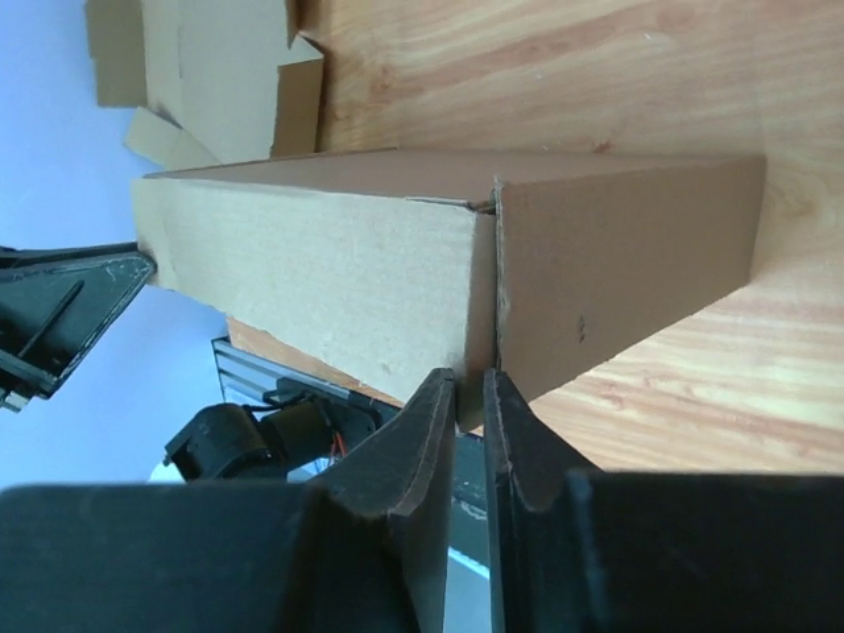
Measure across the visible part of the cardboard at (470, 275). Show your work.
Physical size: about 29.6 cm
Opposite edges: (158, 275), (747, 275)
Size in the image = 747 - 158 = 589 px
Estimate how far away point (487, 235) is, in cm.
13.3
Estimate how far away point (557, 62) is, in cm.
31.7
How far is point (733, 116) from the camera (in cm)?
25.9
